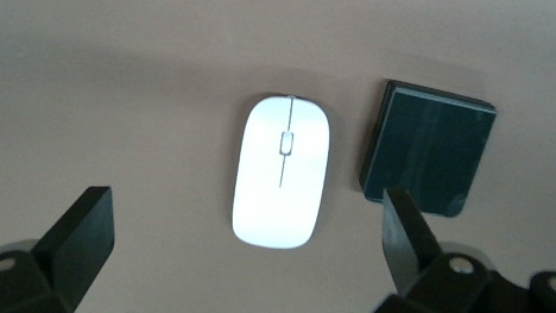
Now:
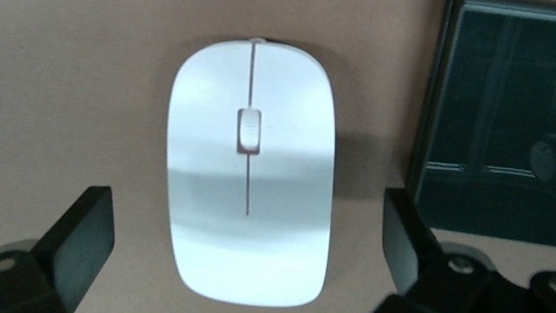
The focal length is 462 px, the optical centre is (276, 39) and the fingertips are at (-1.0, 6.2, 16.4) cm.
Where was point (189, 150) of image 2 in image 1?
[253, 151]
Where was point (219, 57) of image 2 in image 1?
[274, 104]
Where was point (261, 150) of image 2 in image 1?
[291, 154]
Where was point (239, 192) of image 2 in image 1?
[277, 175]
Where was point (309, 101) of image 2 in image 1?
[318, 130]
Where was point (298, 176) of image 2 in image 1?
[308, 169]
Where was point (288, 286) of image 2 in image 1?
[292, 233]
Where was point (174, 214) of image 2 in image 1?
[238, 186]
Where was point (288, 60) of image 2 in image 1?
[309, 108]
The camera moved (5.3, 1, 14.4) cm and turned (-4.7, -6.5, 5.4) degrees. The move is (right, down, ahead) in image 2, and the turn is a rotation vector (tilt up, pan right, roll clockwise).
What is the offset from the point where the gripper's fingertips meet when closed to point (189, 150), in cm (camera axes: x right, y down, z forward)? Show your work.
In image 1: (253, 151)
Lens distortion: small
Corrected for the turn = (253, 151) rotated by (4.7, 6.5, -5.4) degrees = (314, 111)
Parallax in x = 314 - 189 = 125 px
Pixels from centre = 314 - 276 = 38 px
Depth = (focal length * move right - pixels from centre * move ahead) / parallax = (462 * 5.3 - 38 * 14.4) / 125 = (2448.6 - 547.2) / 125 = 1901.4 / 125 = 15.2 cm
Right of the camera = (x - centre x) * depth / focal length = (189 - 276) * 15.2 / 462 = -2.9 cm
Down from the camera = (y - centre y) * depth / focal length = (150 - 39) * 15.2 / 462 = 3.7 cm
Offset = (right, down, depth) - fingertips = (-2.9, 3.7, 15.2) - (-1.0, 6.2, 16.4) = (-1.9, -2.5, -1.2) cm
Between the fingers? no
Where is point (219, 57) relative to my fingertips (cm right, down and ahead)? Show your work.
In image 1: (274, 104)
Lens distortion: small
Corrected for the turn = (274, 104) rotated by (4.7, 6.5, -5.4) degrees = (331, 63)
Parallax in x = 331 - 219 = 112 px
Pixels from centre = 331 - 276 = 55 px
Depth = (focal length * move right - pixels from centre * move ahead) / parallax = (462 * 5.3 - 55 * 14.4) / 112 = (2448.6 - 792) / 112 = 1656.6 / 112 = 14.8 cm
Right of the camera = (x - centre x) * depth / focal length = (219 - 276) * 14.8 / 462 = -1.8 cm
Down from the camera = (y - centre y) * depth / focal length = (57 - 39) * 14.8 / 462 = 0.6 cm
Offset = (right, down, depth) - fingertips = (-1.8, 0.6, 14.8) - (-1.0, 6.2, 16.4) = (-0.8, -5.6, -1.6) cm
Between the fingers? no
